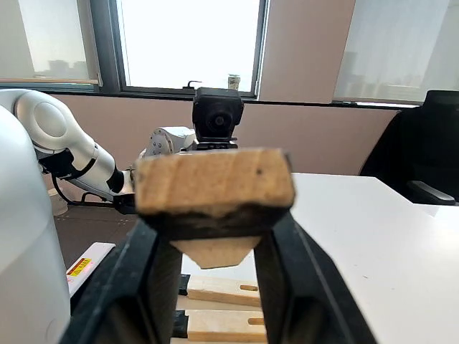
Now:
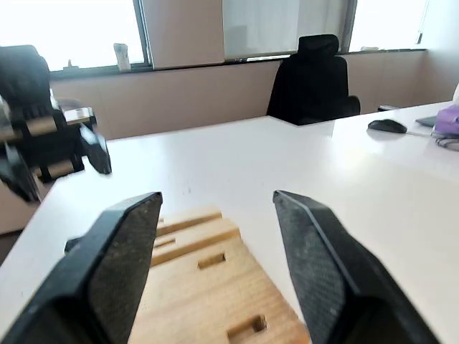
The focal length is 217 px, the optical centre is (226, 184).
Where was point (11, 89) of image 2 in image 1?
moved
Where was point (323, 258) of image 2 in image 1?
on the gripper
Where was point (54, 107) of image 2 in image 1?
moved
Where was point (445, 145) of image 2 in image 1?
out of view
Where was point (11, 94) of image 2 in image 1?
moved
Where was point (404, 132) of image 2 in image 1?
out of view
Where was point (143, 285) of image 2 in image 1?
on the gripper
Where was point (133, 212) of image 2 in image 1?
on the gripper
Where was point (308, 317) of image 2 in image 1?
on the gripper
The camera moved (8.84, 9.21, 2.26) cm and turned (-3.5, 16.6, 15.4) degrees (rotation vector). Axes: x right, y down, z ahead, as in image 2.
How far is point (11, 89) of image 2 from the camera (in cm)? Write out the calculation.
Match in image 1: it moved, so can't triangulate
Depth by eye ≈ 17.3 cm
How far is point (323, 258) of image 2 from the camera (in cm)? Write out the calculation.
Match in image 1: it moves with the camera, so can't triangulate
Depth by eye ≈ 6.1 cm
